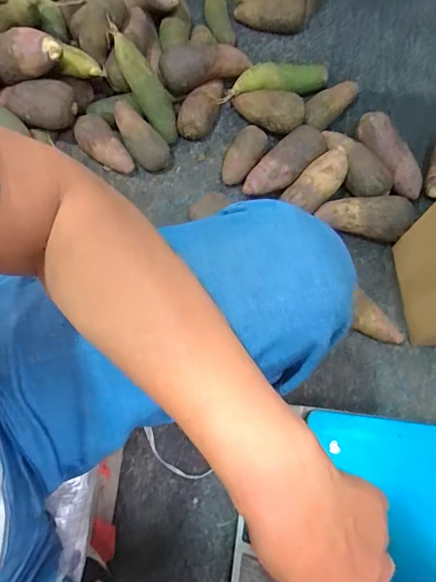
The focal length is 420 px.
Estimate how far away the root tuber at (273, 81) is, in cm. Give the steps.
Endpoints: (227, 92), (327, 81)
True span ≈ 20.1 cm
Apparent span = sqrt((327 - 227)^2 + (92 - 81)^2) = 101 px
Depth = focal length * true span / apparent span = 420 * 20.1 / 101 = 83.6 cm
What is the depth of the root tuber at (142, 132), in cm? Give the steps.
Endpoints: (115, 103), (167, 168)
True span ≈ 15.9 cm
Apparent span = sqrt((167 - 115)^2 + (168 - 103)^2) = 83 px
Depth = focal length * true span / apparent span = 420 * 15.9 / 83 = 80.5 cm
